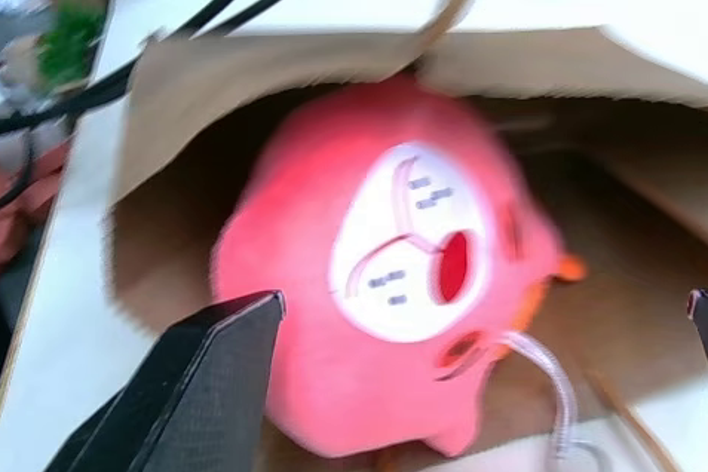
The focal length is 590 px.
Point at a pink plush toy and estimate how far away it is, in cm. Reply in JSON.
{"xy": [385, 263], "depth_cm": 12.9}
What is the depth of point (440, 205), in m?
0.14
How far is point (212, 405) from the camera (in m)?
0.07
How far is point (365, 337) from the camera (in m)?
0.13
